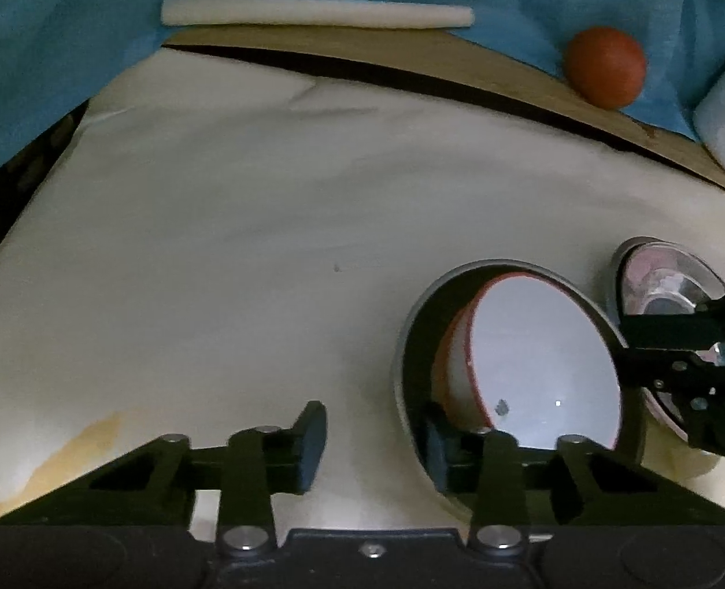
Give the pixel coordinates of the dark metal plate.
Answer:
(415, 315)

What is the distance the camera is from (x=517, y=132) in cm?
32.0

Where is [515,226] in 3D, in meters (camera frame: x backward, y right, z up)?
(-0.274, 0.101, 0.046)

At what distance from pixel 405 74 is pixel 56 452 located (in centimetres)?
32.8

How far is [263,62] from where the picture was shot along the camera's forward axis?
27.5 centimetres

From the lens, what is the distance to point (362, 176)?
0.266 metres

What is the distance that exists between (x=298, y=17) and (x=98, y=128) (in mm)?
145

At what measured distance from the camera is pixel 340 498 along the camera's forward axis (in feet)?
0.528

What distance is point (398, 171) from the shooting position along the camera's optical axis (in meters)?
0.274

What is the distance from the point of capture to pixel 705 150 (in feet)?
1.051

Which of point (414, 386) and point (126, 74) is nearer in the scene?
point (414, 386)

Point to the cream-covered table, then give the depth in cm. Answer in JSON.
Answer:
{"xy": [230, 233], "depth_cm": 21.9}

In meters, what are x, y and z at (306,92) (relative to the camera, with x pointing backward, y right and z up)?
(-0.294, -0.042, 0.149)

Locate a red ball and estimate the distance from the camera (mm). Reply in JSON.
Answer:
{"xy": [606, 66], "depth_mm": 255}

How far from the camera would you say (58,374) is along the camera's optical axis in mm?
151

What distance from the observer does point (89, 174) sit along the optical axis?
0.207 meters

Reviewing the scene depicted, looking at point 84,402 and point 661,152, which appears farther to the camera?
point 661,152

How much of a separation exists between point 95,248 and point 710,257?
0.499 meters

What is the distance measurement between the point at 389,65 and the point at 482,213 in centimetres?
11.7

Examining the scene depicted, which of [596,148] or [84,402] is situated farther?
[596,148]

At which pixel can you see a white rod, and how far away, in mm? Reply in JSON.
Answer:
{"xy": [316, 14], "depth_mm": 235}
